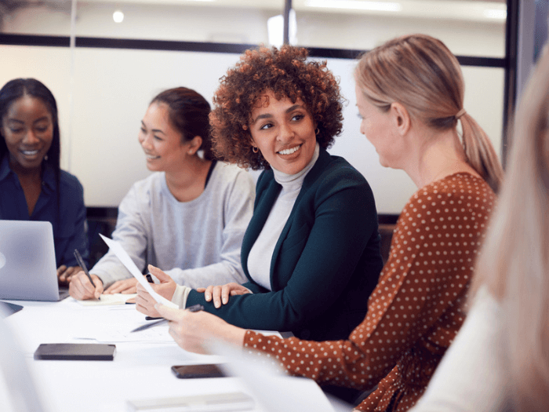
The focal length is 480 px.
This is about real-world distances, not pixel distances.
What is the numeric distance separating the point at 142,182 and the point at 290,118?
3.60 ft

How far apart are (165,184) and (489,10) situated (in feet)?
8.34

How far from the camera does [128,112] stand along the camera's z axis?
308cm

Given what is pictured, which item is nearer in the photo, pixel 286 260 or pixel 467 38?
pixel 286 260

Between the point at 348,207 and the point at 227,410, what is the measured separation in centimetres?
70

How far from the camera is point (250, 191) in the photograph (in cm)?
232

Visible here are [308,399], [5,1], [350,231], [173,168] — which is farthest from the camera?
[5,1]

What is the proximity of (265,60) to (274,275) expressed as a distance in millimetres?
791

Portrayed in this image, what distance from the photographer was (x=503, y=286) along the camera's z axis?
493 millimetres

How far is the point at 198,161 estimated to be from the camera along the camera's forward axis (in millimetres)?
2453

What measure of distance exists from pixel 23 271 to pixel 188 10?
2.15 metres

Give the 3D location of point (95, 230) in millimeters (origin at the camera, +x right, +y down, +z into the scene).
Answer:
(-1136, 154, 3061)

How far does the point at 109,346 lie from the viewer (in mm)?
1104

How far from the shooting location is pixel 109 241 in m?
1.25

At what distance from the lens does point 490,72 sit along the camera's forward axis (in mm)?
3316

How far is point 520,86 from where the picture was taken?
130 inches

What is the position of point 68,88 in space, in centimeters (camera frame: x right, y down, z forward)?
(-129, -74, 303)

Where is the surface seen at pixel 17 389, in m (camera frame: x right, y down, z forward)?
(-0.25, 0.18, 0.47)

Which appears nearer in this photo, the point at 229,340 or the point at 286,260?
the point at 229,340

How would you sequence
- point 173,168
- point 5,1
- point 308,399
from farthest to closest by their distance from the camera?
point 5,1, point 173,168, point 308,399

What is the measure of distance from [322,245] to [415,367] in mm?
413

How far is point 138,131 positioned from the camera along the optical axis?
3.10m

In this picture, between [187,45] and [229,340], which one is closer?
[229,340]
